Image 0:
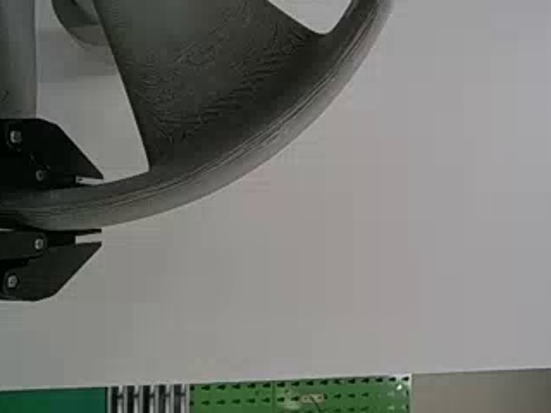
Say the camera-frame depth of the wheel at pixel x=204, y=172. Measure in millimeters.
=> ~118 mm
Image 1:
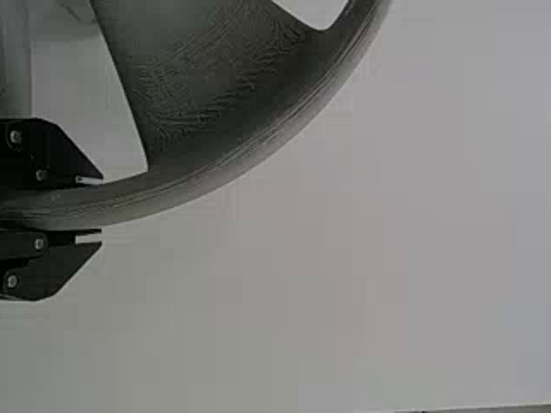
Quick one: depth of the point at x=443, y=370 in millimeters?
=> ~283 mm
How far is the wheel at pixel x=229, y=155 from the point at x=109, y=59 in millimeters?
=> ~175 mm
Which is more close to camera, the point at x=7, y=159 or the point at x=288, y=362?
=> The point at x=7, y=159
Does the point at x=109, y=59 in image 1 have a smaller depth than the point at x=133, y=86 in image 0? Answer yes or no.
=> No
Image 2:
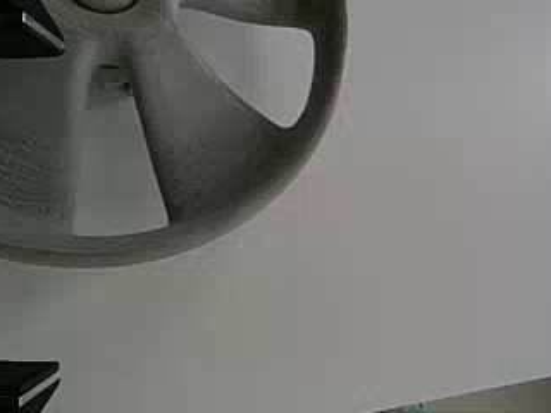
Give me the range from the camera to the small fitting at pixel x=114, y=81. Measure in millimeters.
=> ~262 mm
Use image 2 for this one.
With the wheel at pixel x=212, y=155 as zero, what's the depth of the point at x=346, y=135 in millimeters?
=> ~110 mm
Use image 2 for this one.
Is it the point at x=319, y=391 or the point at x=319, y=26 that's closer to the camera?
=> The point at x=319, y=26
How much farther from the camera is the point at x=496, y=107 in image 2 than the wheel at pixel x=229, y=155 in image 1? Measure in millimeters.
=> 237 mm
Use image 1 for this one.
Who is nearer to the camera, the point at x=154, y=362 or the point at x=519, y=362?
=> The point at x=154, y=362
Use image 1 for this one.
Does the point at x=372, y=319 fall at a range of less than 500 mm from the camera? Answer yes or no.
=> Yes
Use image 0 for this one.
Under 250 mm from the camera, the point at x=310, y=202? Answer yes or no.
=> No
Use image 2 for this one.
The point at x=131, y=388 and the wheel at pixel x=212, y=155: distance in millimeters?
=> ~179 mm
